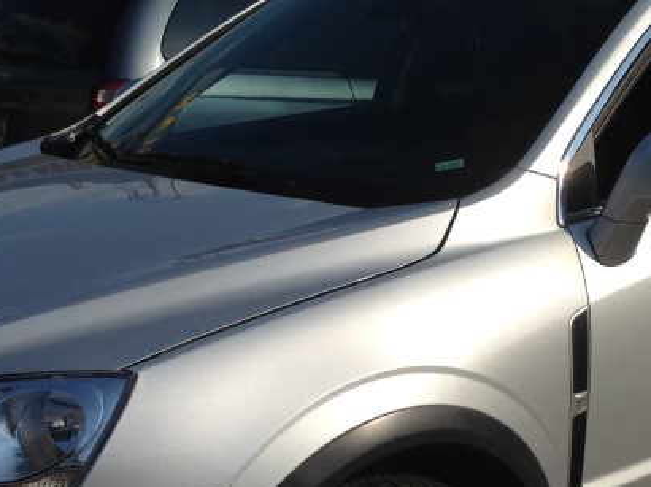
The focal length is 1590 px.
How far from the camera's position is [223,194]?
356 centimetres

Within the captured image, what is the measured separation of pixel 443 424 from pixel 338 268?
1.19 ft

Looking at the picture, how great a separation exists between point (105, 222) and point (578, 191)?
103 cm

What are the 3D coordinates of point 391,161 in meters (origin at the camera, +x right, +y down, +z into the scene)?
(0.15, -0.19, 3.64)

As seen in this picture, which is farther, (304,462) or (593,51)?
(593,51)

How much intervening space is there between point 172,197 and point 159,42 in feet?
13.6

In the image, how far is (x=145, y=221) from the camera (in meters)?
3.39

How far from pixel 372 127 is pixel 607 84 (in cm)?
58

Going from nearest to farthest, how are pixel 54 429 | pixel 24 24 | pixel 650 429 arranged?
pixel 54 429 < pixel 650 429 < pixel 24 24

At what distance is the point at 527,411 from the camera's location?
127 inches

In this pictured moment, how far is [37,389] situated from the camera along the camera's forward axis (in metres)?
2.71

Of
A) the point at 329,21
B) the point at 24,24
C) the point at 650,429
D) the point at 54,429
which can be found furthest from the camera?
the point at 24,24

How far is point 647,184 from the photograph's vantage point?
3.30m

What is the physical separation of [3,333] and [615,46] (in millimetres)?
1604

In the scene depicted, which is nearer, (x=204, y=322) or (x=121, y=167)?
(x=204, y=322)

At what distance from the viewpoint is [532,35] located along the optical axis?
385 centimetres

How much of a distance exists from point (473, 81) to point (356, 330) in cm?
106

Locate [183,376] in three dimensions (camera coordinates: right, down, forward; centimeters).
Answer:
(-24, 23, 274)

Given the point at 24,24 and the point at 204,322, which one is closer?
the point at 204,322

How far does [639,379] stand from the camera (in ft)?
11.4

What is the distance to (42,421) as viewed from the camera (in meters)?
2.70

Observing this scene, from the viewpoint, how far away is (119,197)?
3.61m

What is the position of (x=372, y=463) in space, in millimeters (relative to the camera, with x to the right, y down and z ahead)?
(87, 410, 2942)
